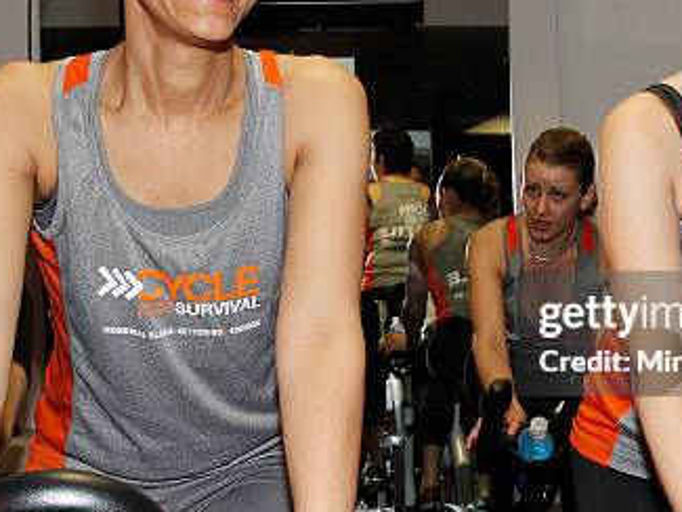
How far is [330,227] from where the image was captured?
1811 millimetres

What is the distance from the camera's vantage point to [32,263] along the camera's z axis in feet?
15.2

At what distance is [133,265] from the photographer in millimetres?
1913

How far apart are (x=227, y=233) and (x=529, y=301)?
3.00 meters

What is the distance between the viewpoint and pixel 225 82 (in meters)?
2.00

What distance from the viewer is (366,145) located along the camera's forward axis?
1935 mm

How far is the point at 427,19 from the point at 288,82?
3174mm

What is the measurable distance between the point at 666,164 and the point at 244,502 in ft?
2.08

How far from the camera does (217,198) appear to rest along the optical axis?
1934 millimetres

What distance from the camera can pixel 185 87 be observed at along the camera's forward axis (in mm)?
1994

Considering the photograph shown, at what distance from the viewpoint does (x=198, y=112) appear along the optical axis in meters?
2.01

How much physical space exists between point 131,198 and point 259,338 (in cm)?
21

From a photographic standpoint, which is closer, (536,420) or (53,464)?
(53,464)

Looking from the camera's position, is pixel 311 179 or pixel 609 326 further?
pixel 609 326

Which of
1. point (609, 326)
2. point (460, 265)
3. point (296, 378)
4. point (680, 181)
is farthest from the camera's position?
point (460, 265)

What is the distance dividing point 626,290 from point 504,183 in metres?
3.08

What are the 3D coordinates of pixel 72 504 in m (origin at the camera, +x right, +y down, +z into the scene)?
(-0.12, 0.11, 0.81)

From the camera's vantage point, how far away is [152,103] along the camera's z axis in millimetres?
2011

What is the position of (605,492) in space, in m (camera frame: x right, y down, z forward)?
(0.35, 0.32, 2.38)

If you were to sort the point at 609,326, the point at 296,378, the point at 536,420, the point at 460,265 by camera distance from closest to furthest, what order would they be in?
the point at 296,378 → the point at 609,326 → the point at 536,420 → the point at 460,265

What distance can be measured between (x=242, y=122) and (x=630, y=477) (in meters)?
0.77

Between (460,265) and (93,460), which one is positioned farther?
(460,265)

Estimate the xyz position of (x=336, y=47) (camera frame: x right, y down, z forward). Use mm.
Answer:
(-12, -592, 5028)
